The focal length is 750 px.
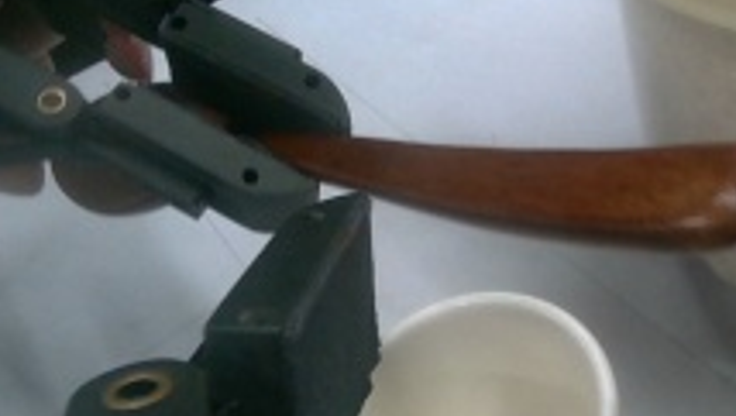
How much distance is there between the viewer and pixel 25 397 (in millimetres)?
316

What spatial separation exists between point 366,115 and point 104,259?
135 mm

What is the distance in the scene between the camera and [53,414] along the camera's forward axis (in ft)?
1.00

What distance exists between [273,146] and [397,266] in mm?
144

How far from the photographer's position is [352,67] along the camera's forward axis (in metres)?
0.41

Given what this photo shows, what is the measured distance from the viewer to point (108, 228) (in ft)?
1.23

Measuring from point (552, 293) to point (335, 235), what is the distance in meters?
0.18

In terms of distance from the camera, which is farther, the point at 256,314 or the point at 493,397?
the point at 493,397

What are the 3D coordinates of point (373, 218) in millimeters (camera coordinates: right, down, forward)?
(3, 4, 320)

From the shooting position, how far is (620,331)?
9.33 inches

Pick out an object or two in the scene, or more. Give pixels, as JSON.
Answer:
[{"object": "wooden spoon", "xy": [534, 187]}]

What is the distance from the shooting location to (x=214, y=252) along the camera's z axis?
0.34 metres

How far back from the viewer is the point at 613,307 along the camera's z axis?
0.802 ft

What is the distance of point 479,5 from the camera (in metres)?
0.41

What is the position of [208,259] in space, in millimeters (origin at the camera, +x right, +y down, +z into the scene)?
(-67, 22, 339)

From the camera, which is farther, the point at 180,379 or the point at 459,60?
the point at 459,60

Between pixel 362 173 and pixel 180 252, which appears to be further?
pixel 180 252

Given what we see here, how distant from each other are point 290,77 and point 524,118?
198 millimetres
